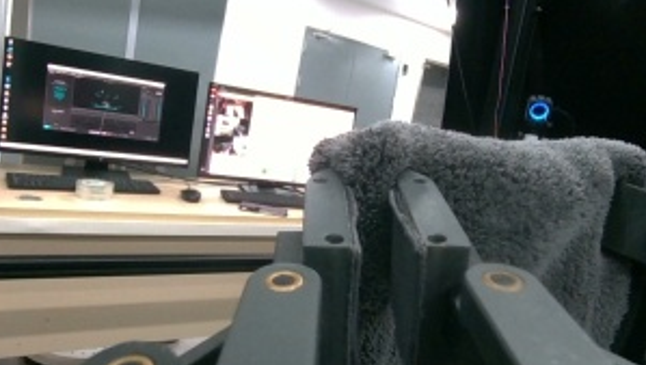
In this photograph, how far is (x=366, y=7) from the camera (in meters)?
4.44

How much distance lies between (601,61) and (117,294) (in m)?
1.56

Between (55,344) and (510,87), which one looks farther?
(510,87)

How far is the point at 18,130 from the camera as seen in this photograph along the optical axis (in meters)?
1.47

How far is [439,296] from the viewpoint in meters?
0.08

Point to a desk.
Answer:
(109, 214)

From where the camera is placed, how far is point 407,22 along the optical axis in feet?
15.36

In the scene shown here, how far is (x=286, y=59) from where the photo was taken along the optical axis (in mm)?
4139

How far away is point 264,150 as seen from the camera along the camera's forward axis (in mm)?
1849

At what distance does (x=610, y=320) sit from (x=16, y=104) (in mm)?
1690

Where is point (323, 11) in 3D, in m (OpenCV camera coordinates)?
(-0.001, -1.541, 4.228)

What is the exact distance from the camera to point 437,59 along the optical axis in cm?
501.3

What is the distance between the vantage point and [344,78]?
4.54 metres

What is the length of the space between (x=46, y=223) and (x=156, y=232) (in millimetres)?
272

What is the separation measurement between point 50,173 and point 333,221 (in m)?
1.68

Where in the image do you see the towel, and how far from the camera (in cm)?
[487, 204], 13.3 cm

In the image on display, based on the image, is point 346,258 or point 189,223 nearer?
point 346,258

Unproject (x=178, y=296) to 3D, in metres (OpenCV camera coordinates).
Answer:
(-0.452, 0.358, 1.459)

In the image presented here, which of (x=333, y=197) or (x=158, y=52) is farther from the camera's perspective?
(x=158, y=52)
